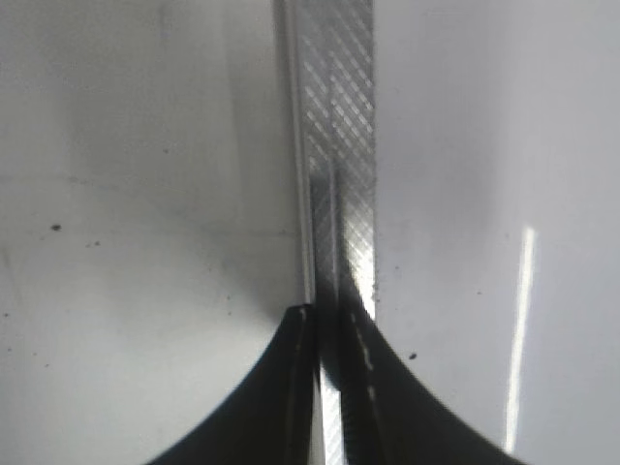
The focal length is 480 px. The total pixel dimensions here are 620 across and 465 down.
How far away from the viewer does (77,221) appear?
108mm

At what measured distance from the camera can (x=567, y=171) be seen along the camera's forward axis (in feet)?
0.399

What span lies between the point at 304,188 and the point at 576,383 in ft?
0.329

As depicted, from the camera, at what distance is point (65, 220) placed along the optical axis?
0.354 ft

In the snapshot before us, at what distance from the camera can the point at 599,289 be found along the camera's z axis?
0.430ft

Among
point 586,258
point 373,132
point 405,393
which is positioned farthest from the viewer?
point 586,258

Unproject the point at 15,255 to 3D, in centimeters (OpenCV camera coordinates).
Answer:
(-6.6, 0.9, 10.9)

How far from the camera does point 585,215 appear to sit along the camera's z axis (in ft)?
0.406

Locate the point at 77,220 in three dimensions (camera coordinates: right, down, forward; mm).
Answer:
(-52, 1, 108)

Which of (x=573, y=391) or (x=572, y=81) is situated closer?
(x=572, y=81)

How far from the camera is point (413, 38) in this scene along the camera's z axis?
100 millimetres

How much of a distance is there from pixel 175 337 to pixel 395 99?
78mm

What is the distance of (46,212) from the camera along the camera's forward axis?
10.7cm

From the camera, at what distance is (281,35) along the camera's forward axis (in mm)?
103

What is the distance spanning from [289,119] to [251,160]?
13mm

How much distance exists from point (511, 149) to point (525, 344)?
0.055 m

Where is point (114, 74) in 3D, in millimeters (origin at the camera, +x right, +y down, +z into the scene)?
(-41, -30, 100)

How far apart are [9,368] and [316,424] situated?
0.077m

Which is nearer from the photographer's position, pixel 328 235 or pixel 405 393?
pixel 405 393

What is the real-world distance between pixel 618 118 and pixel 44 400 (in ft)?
0.527

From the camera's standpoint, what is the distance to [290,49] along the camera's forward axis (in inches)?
4.10

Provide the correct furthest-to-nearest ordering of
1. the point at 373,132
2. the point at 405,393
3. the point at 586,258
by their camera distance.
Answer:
the point at 586,258 → the point at 373,132 → the point at 405,393
